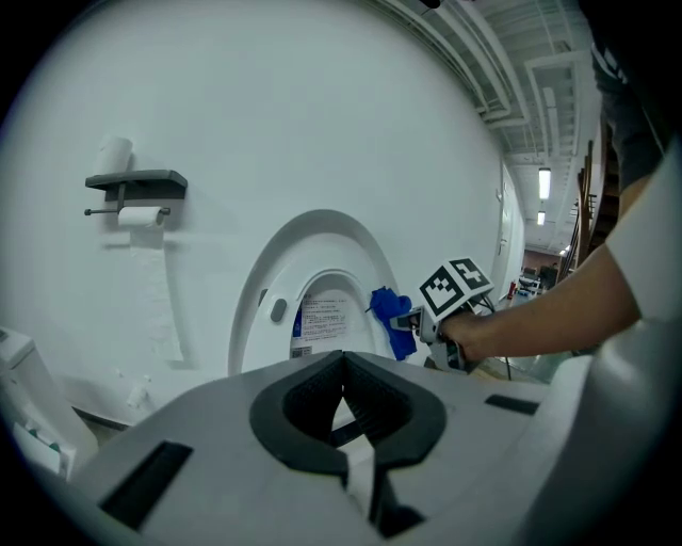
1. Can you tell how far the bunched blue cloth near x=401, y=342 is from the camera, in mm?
approximately 306 mm
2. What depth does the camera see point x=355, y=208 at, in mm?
approximately 509 mm
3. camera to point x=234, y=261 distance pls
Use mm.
approximately 386 mm
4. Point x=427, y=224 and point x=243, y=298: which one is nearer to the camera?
point x=243, y=298
